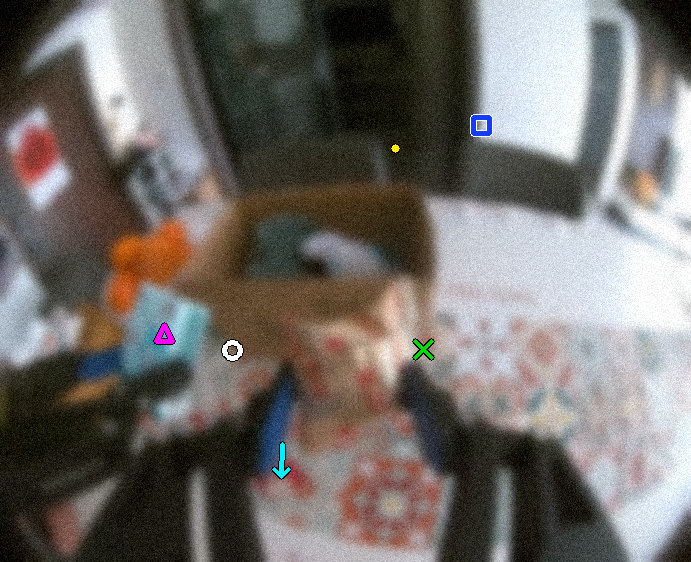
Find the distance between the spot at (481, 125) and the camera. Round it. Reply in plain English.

I'd estimate 0.95 m.

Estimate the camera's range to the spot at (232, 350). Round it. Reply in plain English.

Maybe 0.34 m.

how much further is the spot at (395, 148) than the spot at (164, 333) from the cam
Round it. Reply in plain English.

The spot at (395, 148) sits 2.31 m further back.

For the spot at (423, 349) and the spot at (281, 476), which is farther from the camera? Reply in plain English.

The spot at (423, 349), it's more distant.

